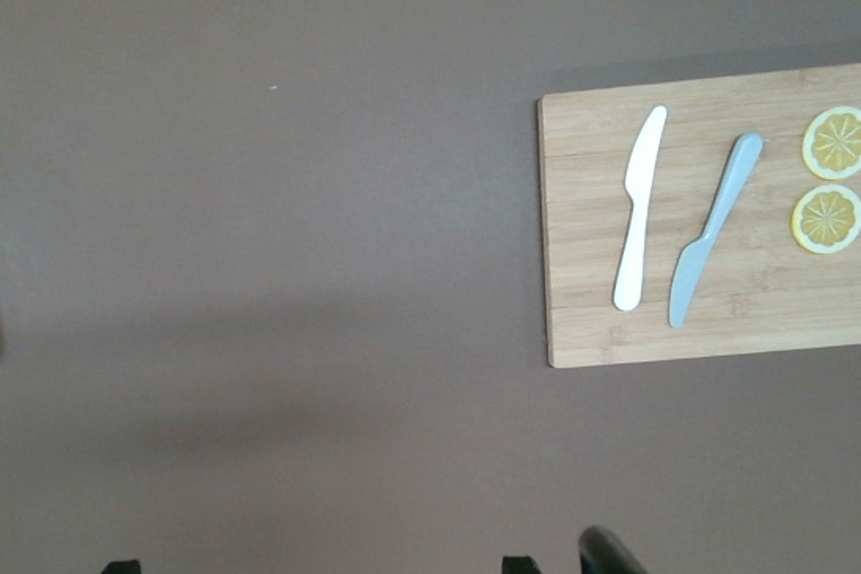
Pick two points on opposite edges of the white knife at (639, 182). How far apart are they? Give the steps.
Actual size ≈ 16.7 cm
Edges: (622, 308), (650, 112)
Size in pixels = √((650 - 622)² + (308 - 112)²) = 198 px
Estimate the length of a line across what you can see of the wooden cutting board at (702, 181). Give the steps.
Actual size ≈ 23.7 cm
Edges: (695, 81), (715, 354)
Size in pixels = √((715 - 695)² + (354 - 81)²) = 274 px
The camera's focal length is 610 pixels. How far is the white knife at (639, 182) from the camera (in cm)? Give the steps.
Distance = focal length × actual size / size in pixels = 610 × 16.7 / 198 = 51.4 cm
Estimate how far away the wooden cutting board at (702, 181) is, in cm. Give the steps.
Distance = focal length × actual size / size in pixels = 610 × 23.7 / 274 = 52.8 cm
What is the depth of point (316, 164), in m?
0.541
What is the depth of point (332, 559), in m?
0.604
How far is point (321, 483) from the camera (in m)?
0.591
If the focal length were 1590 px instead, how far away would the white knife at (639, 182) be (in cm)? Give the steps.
Distance = focal length × actual size / size in pixels = 1590 × 16.7 / 198 = 134.1 cm
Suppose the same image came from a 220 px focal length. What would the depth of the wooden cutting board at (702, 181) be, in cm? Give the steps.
Distance = focal length × actual size / size in pixels = 220 × 23.7 / 274 = 19.0 cm
